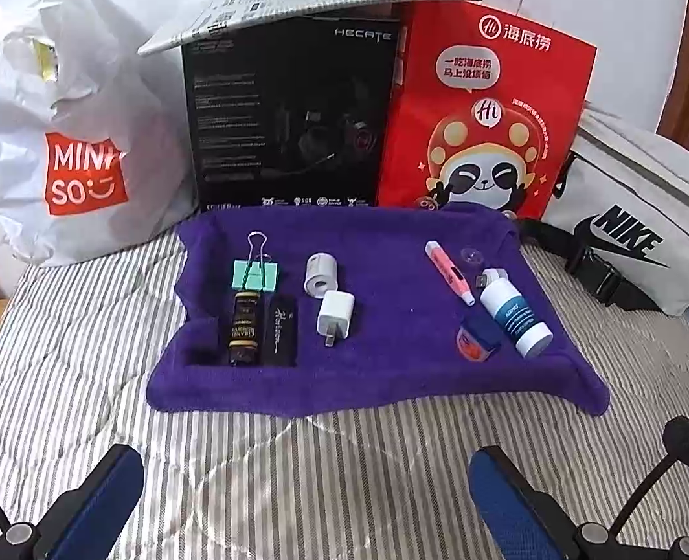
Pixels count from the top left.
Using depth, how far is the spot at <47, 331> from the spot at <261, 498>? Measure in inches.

about 10.8in

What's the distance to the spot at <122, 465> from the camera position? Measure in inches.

about 3.3in

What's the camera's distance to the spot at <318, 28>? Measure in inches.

about 12.9in

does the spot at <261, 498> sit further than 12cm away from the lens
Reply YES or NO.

YES

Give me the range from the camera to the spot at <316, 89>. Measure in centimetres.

about 37.1cm

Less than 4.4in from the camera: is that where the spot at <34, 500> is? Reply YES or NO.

NO

